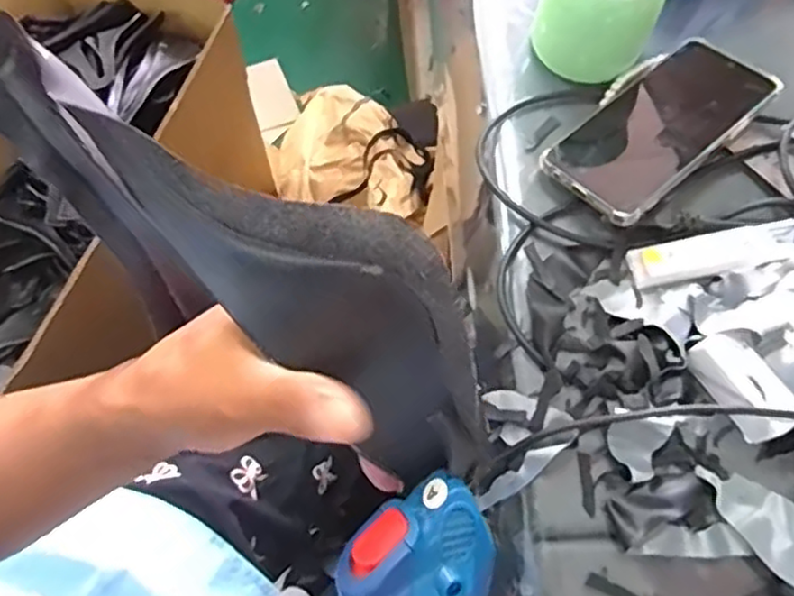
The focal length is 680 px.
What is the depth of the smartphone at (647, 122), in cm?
47.0
